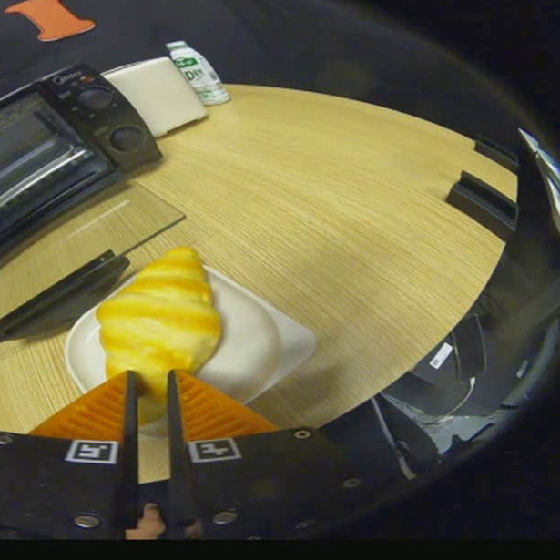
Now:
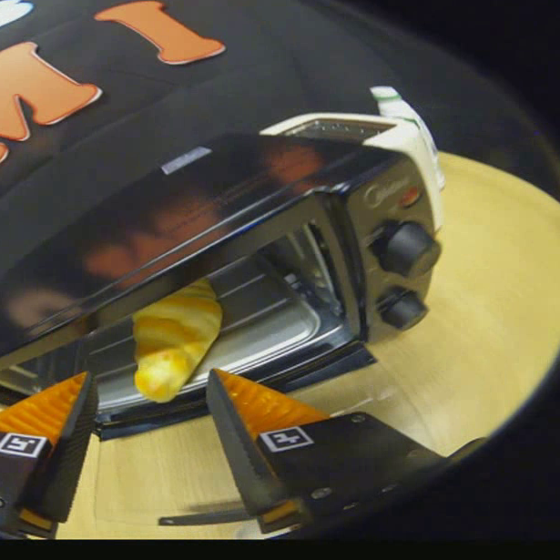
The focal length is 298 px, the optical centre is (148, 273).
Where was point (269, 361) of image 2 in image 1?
[47, 187]
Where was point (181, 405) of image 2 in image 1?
[5, 232]
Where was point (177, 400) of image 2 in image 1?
[1, 226]
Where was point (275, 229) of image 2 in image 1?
[27, 105]
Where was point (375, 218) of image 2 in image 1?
[73, 93]
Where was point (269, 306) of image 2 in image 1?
[54, 166]
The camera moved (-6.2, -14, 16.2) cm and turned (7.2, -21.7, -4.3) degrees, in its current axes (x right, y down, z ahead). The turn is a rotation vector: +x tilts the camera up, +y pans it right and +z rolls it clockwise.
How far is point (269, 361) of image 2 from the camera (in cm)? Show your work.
Same point in image 1: (47, 187)
Lens distortion: too large to triangulate
Depth by eye ~ 17.9 cm
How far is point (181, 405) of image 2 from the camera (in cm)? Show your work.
Same point in image 1: (5, 232)
Lens distortion: too large to triangulate
Depth by eye ~ 21.5 cm
